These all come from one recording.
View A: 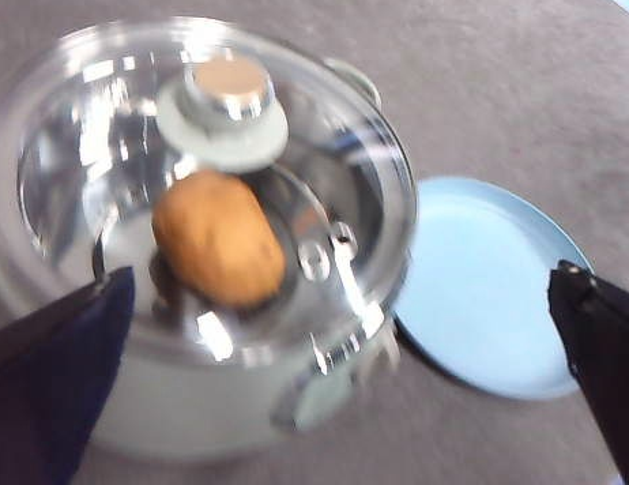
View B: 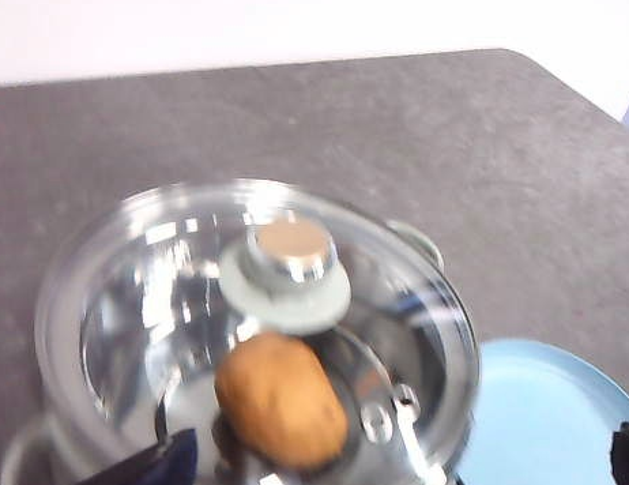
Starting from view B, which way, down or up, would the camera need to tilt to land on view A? down
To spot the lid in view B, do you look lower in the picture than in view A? yes
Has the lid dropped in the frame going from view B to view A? no
